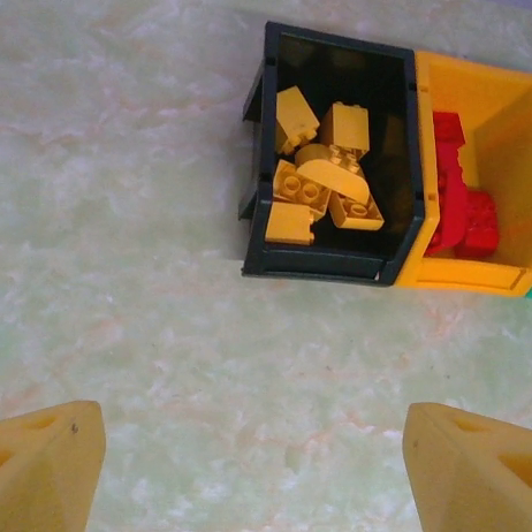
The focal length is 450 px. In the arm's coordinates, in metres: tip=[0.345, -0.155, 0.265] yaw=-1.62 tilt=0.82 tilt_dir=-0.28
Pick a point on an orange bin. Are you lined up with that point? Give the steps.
Orange bin: pixel (500, 105)
Where the gripper would land if lowered vertically: (173, 389)
Error right in the picture ≈ 0.265 m
Error up in the picture ≈ 0.242 m
Picture right, in the arm's axes = (cos(yaw), sin(yaw)) = (cos(-1.62), sin(-1.62)) = (-0.049, -0.999)
Picture up, in the arm's axes = (-sin(yaw), cos(yaw)) = (0.999, -0.049)
Move = error right × picture right + error up × picture up = 0.265 × (-0.049, -0.999) + 0.242 × (0.999, -0.049) = (0.229, -0.277) m
Goal = tip + move = (0.345, -0.155) + (0.229, -0.277) = (0.574, -0.432) m
Distance to move = √(0.229² + (-0.277)²) = 0.359 m
Lined up (within 0.02 m)? 0.359 ≥ 0.02, so no
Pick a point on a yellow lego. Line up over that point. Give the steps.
Yellow lego: pixel (298, 123)
Where the gripper would land if lowered vertically: (173, 389)
Error right in the picture ≈ 0.085 m
Error up in the picture ≈ 0.206 m
Picture right, in the arm's axes = (cos(yaw), sin(yaw)) = (cos(-1.62), sin(-1.62)) = (-0.049, -0.999)
Picture up, in the arm's axes = (-sin(yaw), cos(yaw)) = (0.999, -0.049)
Move = error right × picture right + error up × picture up = 0.085 × (-0.049, -0.999) + 0.206 × (0.999, -0.049) = (0.202, -0.095) m
Goal = tip + move = (0.345, -0.155) + (0.202, -0.095) = (0.547, -0.250) m
Distance to move = √(0.202² + (-0.095)²) = 0.223 m
Already lined up (within 0.02 m)? 0.223 ≥ 0.02, so no
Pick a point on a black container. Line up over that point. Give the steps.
Black container: pixel (334, 68)
Where the gripper would land if lowered vertically: (173, 389)
Error right in the picture ≈ 0.105 m
Error up in the picture ≈ 0.242 m
Picture right, in the arm's axes = (cos(yaw), sin(yaw)) = (cos(-1.62), sin(-1.62)) = (-0.049, -0.999)
Picture up, in the arm's axes = (-sin(yaw), cos(yaw)) = (0.999, -0.049)
Move = error right × picture right + error up × picture up = 0.105 × (-0.049, -0.999) + 0.242 × (0.999, -0.049) = (0.237, -0.117) m
Goal = tip + move = (0.345, -0.155) + (0.237, -0.117) = (0.582, -0.272) m
Distance to move = √(0.237² + (-0.117)²) = 0.264 m
Already lined up (within 0.02 m)? 0.264 ≥ 0.02, so no
